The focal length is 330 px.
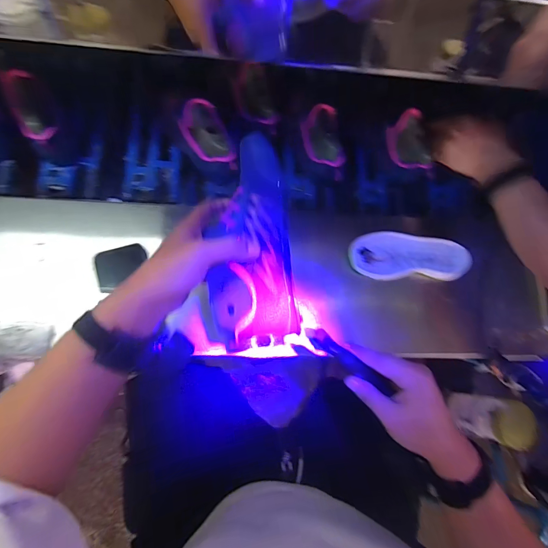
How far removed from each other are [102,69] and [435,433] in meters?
0.770

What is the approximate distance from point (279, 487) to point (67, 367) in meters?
0.362

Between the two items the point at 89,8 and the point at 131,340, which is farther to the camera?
the point at 89,8

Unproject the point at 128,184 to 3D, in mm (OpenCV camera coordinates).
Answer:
(-261, -160, 597)

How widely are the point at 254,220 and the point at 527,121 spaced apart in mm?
688

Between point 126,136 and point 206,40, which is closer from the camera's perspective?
point 206,40

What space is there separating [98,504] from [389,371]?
4.079 ft

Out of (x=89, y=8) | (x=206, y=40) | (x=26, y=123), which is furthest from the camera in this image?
(x=89, y=8)

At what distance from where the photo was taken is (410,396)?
1.143 ft

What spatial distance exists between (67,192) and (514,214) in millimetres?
719

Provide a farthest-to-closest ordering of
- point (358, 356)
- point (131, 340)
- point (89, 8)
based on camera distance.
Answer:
point (89, 8), point (358, 356), point (131, 340)

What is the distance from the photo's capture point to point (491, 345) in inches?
22.14

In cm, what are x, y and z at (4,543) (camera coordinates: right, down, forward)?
(-18.2, 18.3, 22.4)

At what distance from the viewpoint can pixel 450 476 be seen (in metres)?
0.351

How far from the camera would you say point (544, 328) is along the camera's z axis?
57.6 cm

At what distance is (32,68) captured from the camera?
56.3 centimetres

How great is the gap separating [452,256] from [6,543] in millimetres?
636

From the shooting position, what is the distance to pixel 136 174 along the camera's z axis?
60.2 centimetres

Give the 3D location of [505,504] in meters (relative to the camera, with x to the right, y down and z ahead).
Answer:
(0.250, 0.250, 0.355)

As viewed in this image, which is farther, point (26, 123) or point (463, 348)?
point (463, 348)

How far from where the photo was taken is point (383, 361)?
37.1 cm

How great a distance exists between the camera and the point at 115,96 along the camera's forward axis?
0.618m

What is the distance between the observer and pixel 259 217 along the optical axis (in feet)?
1.130
